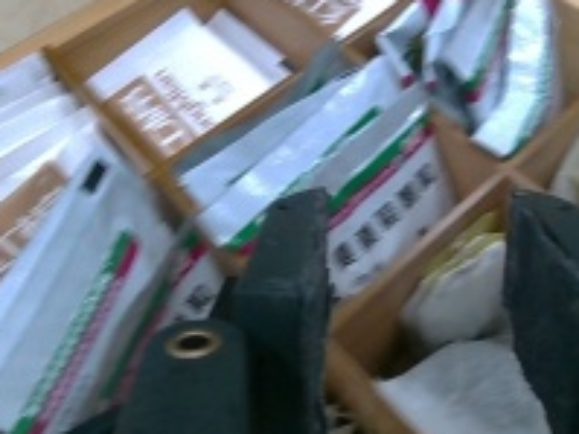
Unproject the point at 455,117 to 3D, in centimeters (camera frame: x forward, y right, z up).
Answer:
(17.6, 4.7, 2.8)

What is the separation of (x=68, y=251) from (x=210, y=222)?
0.113 feet

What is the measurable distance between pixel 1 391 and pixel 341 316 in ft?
0.253

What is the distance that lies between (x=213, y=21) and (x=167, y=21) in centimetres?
1.9

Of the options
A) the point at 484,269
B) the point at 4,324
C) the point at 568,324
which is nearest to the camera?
the point at 568,324

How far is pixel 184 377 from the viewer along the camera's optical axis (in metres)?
0.066

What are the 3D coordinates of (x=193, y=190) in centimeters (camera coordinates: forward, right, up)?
(17.4, -2.5, 0.7)

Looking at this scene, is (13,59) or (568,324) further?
(13,59)

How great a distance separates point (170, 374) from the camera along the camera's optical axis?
0.067m

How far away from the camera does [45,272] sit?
158 mm

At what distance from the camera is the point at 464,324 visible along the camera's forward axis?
0.182 meters

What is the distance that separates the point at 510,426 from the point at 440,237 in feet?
0.169

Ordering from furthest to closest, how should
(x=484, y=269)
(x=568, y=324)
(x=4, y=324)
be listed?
(x=484, y=269) → (x=4, y=324) → (x=568, y=324)

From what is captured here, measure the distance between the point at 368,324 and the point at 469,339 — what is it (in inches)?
1.71

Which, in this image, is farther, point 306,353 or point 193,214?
point 193,214

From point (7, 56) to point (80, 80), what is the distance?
0.027 meters

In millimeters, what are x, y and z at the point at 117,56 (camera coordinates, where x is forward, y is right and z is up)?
(235, -61, 58)

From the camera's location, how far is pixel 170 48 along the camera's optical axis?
9.31 inches

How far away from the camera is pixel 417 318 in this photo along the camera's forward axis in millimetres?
176

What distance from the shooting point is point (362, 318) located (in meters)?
0.157

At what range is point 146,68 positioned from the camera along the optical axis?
0.766 ft

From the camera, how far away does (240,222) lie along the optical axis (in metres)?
0.164
